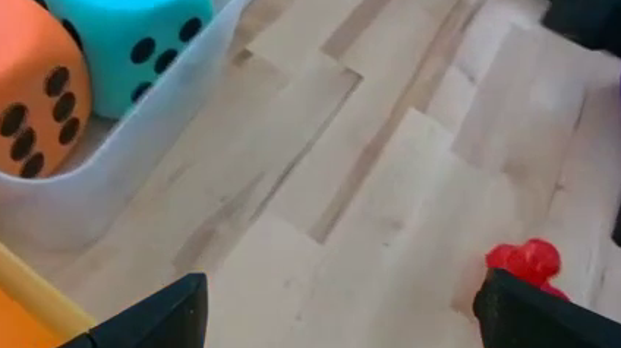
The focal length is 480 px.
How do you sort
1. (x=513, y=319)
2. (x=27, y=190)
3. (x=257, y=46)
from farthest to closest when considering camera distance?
1. (x=257, y=46)
2. (x=27, y=190)
3. (x=513, y=319)

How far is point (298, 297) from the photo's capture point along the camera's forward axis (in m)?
0.27

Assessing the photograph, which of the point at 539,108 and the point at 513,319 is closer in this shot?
the point at 513,319

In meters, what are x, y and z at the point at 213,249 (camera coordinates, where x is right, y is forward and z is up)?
(-0.056, 0.270, -0.044)

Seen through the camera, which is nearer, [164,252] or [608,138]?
[164,252]

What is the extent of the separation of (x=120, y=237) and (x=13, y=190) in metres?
0.09

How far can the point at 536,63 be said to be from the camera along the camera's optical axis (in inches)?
18.71

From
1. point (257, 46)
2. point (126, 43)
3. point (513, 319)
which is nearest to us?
point (513, 319)

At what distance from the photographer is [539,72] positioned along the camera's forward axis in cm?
46.8

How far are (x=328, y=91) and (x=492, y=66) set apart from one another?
178mm

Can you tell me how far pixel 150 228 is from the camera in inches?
10.48

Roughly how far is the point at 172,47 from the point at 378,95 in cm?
17.4

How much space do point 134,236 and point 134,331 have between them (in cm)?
20.2

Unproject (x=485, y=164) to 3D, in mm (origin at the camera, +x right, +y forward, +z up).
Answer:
(136, 375, 7)

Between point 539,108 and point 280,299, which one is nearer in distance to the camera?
point 280,299

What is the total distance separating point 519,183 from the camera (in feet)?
1.23

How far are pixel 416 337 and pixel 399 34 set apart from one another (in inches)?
10.82

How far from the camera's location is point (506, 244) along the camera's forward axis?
1.098 ft

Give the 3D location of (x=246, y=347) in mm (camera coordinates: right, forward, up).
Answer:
(-34, 244, -92)

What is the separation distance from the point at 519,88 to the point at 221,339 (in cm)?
35.2

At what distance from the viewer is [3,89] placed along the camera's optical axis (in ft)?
0.65

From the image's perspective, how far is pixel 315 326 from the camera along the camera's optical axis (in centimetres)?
26.2

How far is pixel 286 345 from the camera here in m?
0.25
